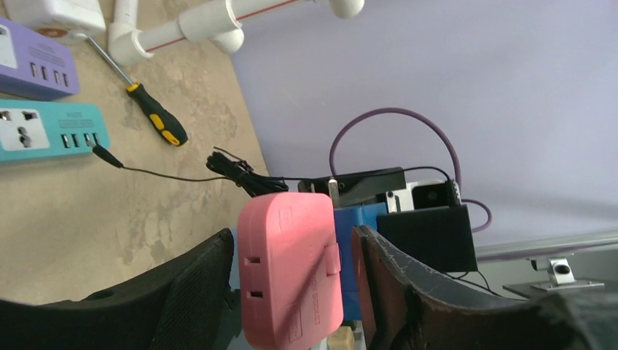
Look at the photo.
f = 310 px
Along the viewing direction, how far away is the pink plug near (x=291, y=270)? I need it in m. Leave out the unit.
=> 0.127
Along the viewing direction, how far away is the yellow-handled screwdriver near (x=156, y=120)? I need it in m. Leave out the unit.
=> 0.423
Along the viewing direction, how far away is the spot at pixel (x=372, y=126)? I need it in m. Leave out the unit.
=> 0.739
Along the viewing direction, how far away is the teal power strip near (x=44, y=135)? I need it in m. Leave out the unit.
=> 0.266
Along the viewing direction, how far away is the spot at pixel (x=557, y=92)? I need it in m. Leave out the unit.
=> 0.641
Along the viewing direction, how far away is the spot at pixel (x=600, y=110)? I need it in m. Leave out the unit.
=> 0.637
